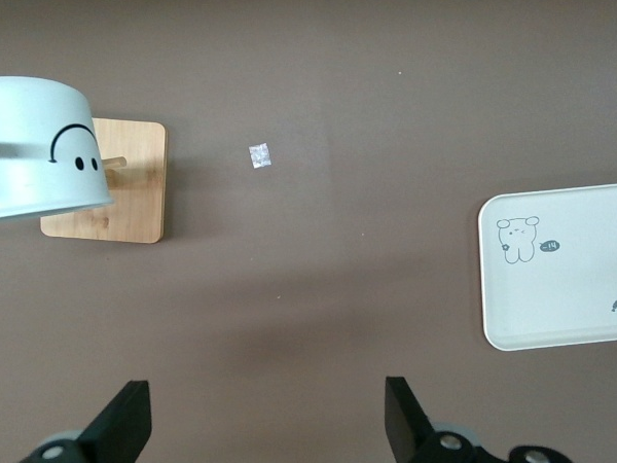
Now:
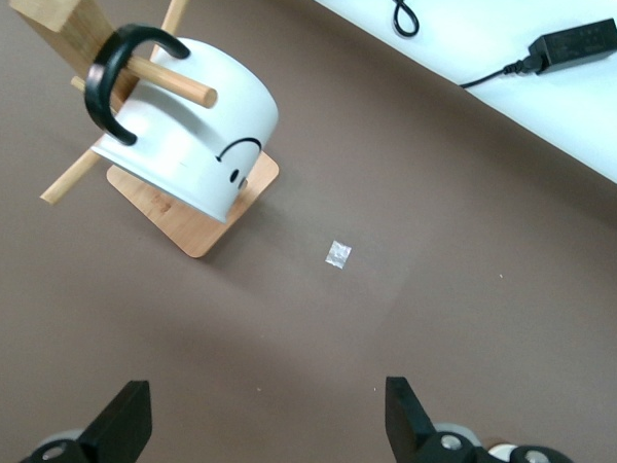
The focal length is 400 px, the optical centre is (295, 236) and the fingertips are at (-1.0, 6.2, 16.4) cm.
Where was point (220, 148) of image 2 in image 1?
[47, 152]
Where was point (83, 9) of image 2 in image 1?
out of view
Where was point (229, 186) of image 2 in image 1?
[83, 174]
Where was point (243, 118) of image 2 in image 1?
[42, 117]
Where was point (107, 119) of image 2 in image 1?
out of view
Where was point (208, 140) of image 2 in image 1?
[31, 153]
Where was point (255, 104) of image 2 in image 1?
[40, 99]
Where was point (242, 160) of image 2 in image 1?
[75, 148]
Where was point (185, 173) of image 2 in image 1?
[38, 189]
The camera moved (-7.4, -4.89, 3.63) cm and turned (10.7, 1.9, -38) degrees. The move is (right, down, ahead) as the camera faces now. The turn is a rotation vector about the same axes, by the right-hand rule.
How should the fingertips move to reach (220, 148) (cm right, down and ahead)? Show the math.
Match in image 1: (47, 152)
Lens distortion: small
With the camera's turn undone = (47, 152) rotated by (-10.7, -1.9, 38) degrees = (121, 89)
Disparity in x = 121 - 220 = -99 px
Pixels from centre = 121 - 295 = -174 px
Depth = (focal length * move right - pixels from centre * move ahead) / disparity = (400 * (-7.4) - (-174) * 3.63) / (-99) = (-2960 - (-631.62)) / (-99) = -2328.38 / (-99) = 23.5 cm
Right of the camera = (x - centre x) * depth / focal length = (220 - 295) * 23.5 / 400 = -4.4 cm
Down from the camera = (y - centre y) * depth / focal length = (148 - 236) * 23.5 / 400 = -5.2 cm
From the fingertips = (right, down, depth) - fingertips = (-4.4, -5.2, 23.5) - (-1.0, 6.2, 16.4) = (-3.4, -11.4, 7.1) cm
Would the fingertips close on that exact spot? no
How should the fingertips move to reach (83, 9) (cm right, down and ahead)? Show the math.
Match in image 1: out of view, so can't triangulate
Estimated depth: about 18.3 cm
Right of the camera: about -9.8 cm
Down from the camera: about -10.5 cm
From the fingertips = (right, down, depth) - fingertips = (-9.8, -10.5, 18.3) - (-1.0, 6.2, 16.4) = (-8.8, -16.7, 1.9) cm
Would the fingertips close on that exact spot? no
